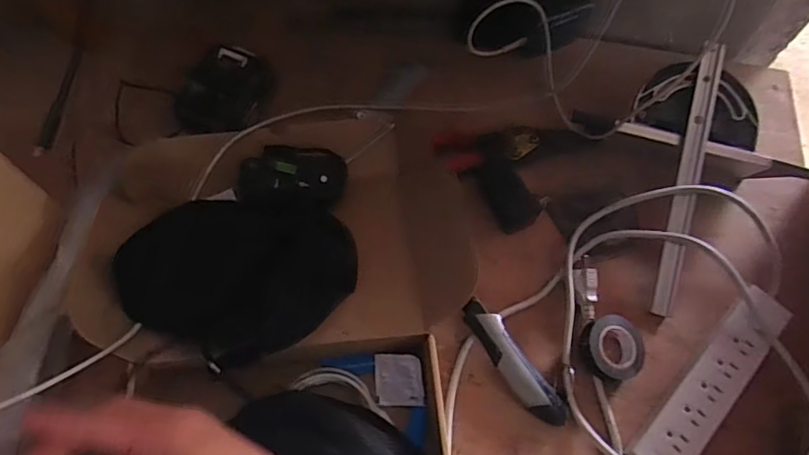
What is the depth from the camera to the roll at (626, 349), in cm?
55.7
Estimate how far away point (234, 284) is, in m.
0.457
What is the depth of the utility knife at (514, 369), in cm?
55.3
